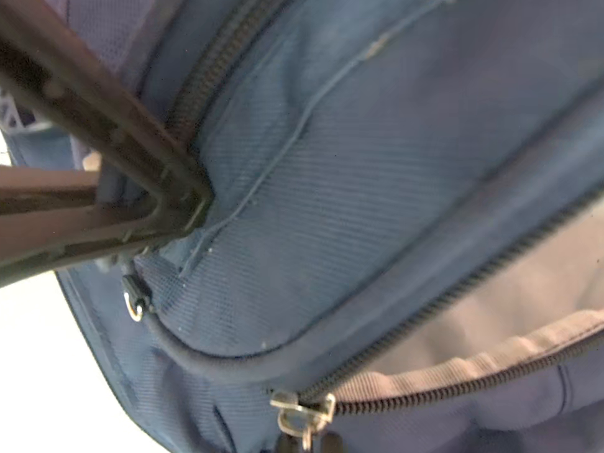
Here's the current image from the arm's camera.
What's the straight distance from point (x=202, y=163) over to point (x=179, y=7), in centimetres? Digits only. 3
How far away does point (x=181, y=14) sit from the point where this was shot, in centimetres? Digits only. 8
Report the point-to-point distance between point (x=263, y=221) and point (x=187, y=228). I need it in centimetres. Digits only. 2
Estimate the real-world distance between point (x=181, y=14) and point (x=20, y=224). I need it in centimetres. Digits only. 5
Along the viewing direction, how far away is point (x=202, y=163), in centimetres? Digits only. 10
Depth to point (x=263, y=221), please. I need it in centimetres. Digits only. 10
